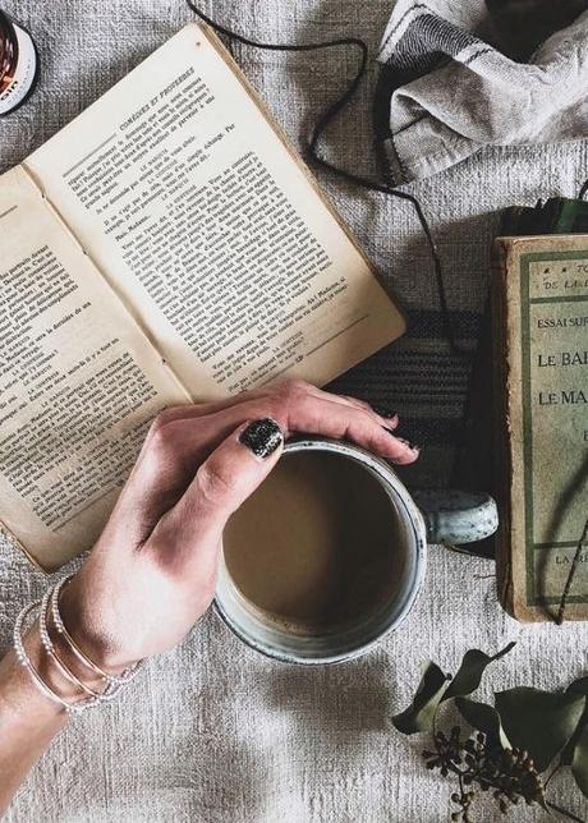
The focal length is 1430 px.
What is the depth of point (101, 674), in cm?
67.6
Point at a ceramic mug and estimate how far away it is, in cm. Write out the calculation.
Position in the image: (396, 606)
Edge pixels: (256, 649), (483, 493)
Apparent size = √((483 - 256)² + (649 - 493)²) = 275 px
Physical size ≈ 12.1 cm
Distance from the camera = focal length × physical size / apparent size = 1430 × 12.1 / 275 = 62.9 cm
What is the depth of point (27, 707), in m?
0.69
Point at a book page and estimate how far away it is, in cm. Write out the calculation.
Position in the image: (214, 226)
Edge pixels: (106, 93), (334, 375)
Apparent size = √((334 - 106)² + (375 - 93)²) = 363 px
Physical size ≈ 17.8 cm
Distance from the camera = focal length × physical size / apparent size = 1430 × 17.8 / 363 = 70.1 cm
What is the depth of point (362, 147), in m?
0.71
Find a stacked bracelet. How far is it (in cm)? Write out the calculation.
Position in the image: (58, 660)
Edge pixels: (24, 607), (101, 702)
Apparent size = √((101 - 24)² + (702 - 607)²) = 122 px
Physical size ≈ 5.8 cm
Distance from the camera = focal length × physical size / apparent size = 1430 × 5.8 / 122 = 68.0 cm
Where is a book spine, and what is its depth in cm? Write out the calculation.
Position in the image: (501, 423)
Edge pixels: (499, 239), (509, 612)
Apparent size = √((509 - 499)² + (612 - 239)²) = 373 px
Physical size ≈ 17.4 cm
Distance from the camera = focal length × physical size / apparent size = 1430 × 17.4 / 373 = 66.7 cm
